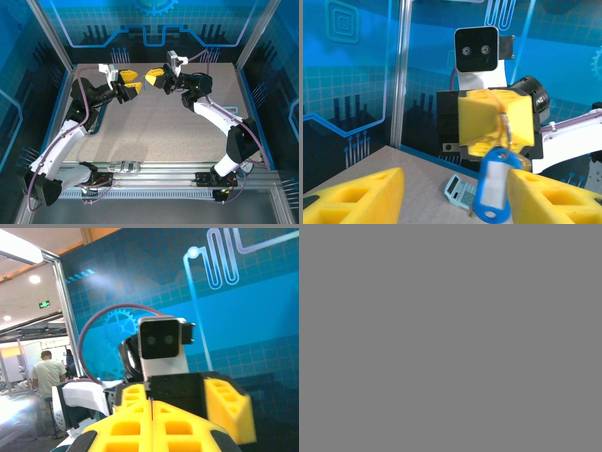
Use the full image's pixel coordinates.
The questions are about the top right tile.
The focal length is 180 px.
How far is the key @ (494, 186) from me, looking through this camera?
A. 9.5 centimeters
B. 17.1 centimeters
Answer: A
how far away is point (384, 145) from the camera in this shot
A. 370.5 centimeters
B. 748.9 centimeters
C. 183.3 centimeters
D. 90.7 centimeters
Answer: D
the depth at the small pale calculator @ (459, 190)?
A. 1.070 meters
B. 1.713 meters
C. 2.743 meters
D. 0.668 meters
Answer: D
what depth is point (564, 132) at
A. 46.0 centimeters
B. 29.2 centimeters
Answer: B
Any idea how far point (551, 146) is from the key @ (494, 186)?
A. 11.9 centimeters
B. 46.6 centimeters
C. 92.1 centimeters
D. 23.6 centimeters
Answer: D
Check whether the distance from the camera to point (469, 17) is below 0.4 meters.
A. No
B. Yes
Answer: A
